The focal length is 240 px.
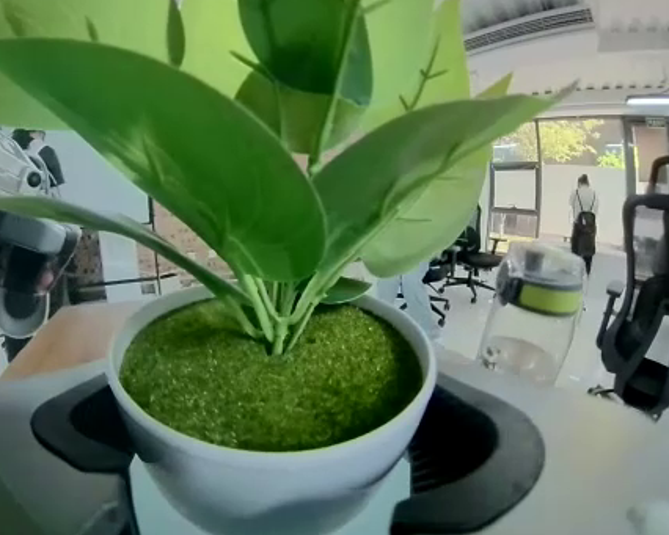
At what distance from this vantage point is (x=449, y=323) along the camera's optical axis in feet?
6.533

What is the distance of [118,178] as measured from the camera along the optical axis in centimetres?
117.7

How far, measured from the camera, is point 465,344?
5.557 feet

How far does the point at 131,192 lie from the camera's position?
1252mm

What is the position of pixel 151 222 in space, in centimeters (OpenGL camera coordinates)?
(-132.3, 31.9, -137.8)

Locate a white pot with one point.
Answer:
(270,466)

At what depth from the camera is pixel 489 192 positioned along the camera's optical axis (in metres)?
4.263

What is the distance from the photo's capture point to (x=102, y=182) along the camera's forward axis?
3.679ft

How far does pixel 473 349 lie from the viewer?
1.635 m

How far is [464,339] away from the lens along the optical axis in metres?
1.759

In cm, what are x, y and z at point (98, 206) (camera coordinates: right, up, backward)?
(-169.5, 42.2, -114.6)
